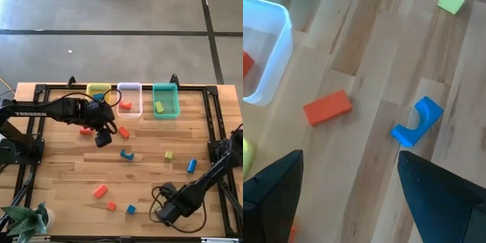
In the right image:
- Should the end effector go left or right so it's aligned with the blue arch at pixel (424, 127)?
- Right
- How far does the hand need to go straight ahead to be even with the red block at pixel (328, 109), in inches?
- 7.2 in
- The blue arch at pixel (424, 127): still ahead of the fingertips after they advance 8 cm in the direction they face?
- Yes
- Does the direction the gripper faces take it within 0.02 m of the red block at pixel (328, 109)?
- No
